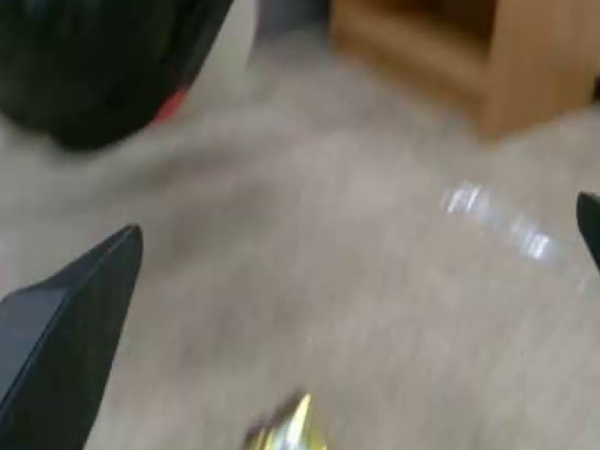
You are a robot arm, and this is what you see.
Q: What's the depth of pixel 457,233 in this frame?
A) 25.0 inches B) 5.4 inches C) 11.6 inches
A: A
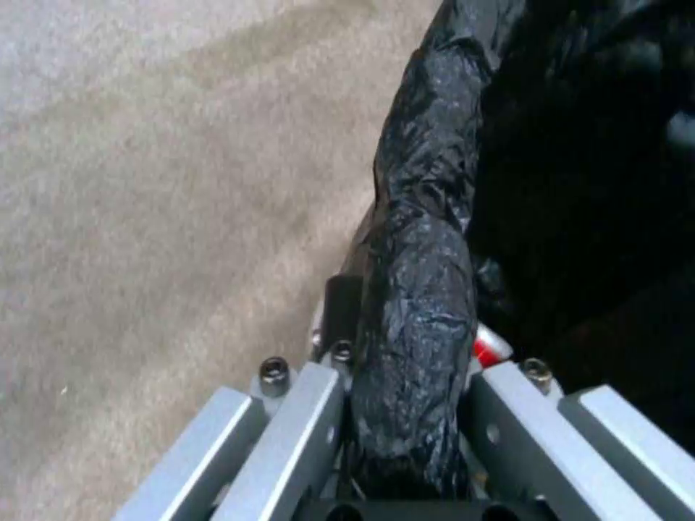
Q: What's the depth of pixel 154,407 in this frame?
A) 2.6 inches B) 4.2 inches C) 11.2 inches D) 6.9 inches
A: C
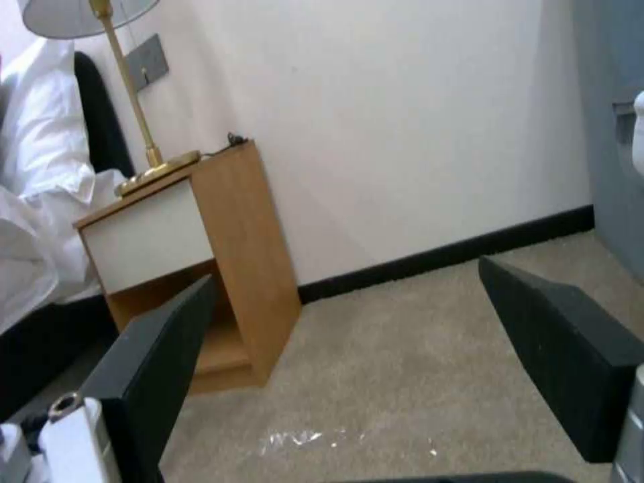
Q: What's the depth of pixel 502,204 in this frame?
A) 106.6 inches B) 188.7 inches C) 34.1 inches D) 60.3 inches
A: C
